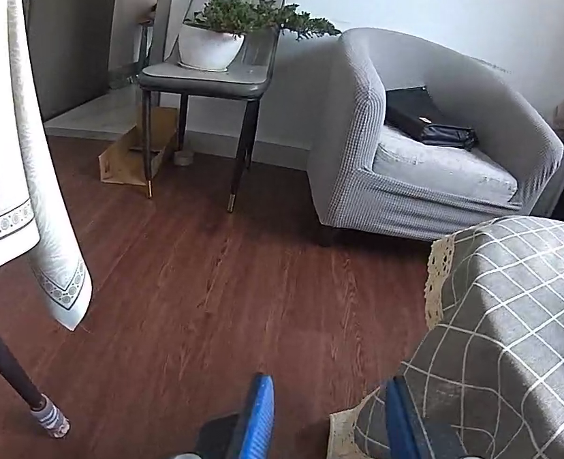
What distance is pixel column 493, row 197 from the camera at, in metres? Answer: 1.137 metres
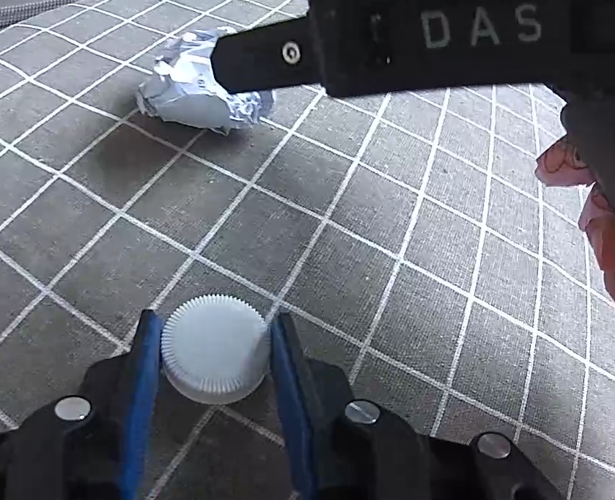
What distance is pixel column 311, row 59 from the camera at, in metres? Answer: 0.106 metres
